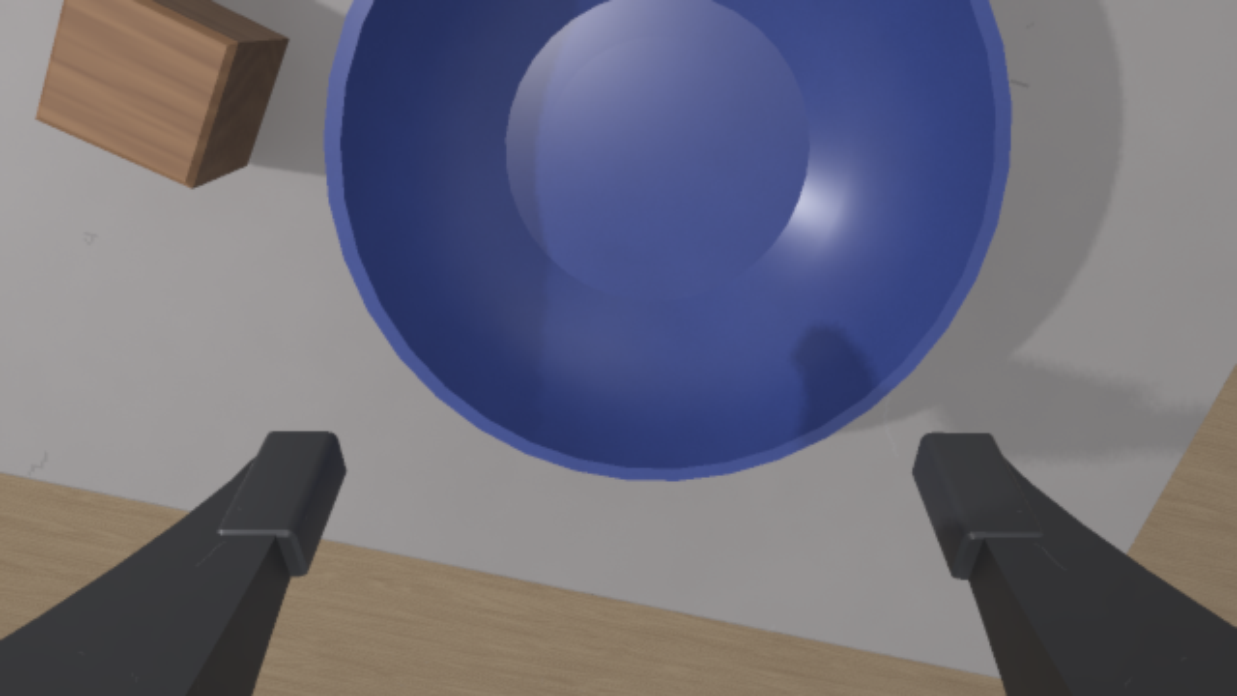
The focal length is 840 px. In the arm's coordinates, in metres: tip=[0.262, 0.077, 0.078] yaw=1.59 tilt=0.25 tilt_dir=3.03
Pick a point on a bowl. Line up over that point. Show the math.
Bowl: pixel (665, 211)
Spot straight below the gripper: (614, 258)
Error right in the image ≈ 0.012 m
Error up in the image ≈ 0.011 m
Image right, in the arm's axes = (cos(yaw), sin(yaw)) = (cos(1.59), sin(1.59)) = (-0.019, 1.000)
Image up, in the arm's axes = (-sin(yaw), cos(yaw)) = (-1.000, -0.019)
Move = error right × image right + error up × image up = 0.012 × (-0.019, 1.000) + 0.011 × (-1.000, -0.019) = (-0.011, 0.012) m
New position = tip + move = (0.262, 0.077) + (-0.011, 0.012) = (0.251, 0.089) m
Distance to move = √((-0.011)² + 0.012²) = 0.016 m
Already lined up (within 0.02 m)? 0.016 < 0.02, so yes
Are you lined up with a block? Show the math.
Block: pixel (163, 84)
Spot straight below the gripper: (614, 258)
Error right in the image ≈ -0.083 m
Error up in the image ≈ 0.042 m
Image right, in the arm's axes = (cos(yaw), sin(yaw)) = (cos(1.59), sin(1.59)) = (-0.019, 1.000)
Image up, in the arm's axes = (-sin(yaw), cos(yaw)) = (-1.000, -0.019)
Move = error right × image right + error up × image up = -0.083 × (-0.019, 1.000) + 0.042 × (-1.000, -0.019) = (-0.040, -0.084) m
New position = tip + move = (0.262, 0.077) + (-0.040, -0.084) = (0.222, -0.007) m
Distance to move = √((-0.040)² + (-0.084)²) = 0.093 m
Lined up (within 0.02 m)? 0.093 ≥ 0.02, so no
